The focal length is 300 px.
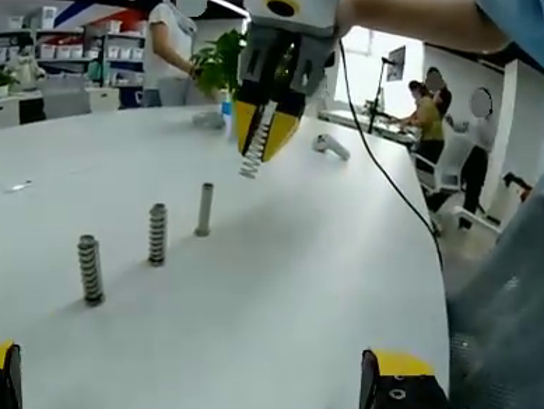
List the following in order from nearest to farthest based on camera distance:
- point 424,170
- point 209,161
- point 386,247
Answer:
point 386,247
point 209,161
point 424,170

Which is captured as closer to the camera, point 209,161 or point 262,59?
point 262,59

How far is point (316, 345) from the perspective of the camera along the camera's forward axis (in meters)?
0.21

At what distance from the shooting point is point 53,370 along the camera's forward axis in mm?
124

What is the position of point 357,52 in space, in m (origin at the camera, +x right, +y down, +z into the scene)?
(1.822, -2.898, 5.088)

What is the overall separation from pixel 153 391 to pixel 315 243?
0.26 meters

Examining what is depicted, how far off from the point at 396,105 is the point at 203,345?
5.36 m

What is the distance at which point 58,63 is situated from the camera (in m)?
4.06

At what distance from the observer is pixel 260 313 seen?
228mm

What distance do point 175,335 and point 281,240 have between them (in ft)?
0.61

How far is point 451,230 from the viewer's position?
9.133 feet

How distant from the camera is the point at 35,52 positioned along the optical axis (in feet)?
11.91

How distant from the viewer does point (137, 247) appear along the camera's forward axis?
26.9 cm

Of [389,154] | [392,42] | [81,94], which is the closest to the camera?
[389,154]

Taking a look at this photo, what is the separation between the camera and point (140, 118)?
3.194 ft

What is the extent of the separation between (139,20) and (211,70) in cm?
619.9

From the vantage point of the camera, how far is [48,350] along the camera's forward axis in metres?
0.13

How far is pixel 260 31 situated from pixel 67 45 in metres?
6.15

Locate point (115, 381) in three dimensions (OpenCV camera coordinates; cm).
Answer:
(-8.8, 10.8, 13.6)

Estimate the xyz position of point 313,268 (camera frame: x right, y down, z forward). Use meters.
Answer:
(0.046, 0.066, 0.305)

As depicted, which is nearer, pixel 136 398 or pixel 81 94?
pixel 136 398

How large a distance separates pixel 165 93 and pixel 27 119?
72.30 inches

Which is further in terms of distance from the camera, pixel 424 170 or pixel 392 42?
pixel 392 42
